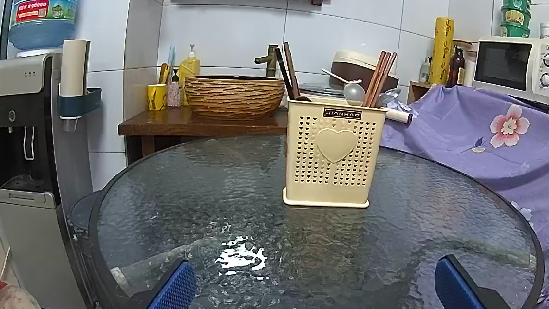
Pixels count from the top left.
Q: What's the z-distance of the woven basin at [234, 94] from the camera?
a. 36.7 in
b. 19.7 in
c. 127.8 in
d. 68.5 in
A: a. 36.7 in
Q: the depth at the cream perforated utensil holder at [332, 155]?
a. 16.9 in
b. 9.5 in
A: a. 16.9 in
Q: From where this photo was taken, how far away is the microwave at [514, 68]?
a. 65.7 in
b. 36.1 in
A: b. 36.1 in
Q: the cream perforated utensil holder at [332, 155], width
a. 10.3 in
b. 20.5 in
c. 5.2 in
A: c. 5.2 in
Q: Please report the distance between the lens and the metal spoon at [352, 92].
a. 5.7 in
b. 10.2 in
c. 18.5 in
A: c. 18.5 in
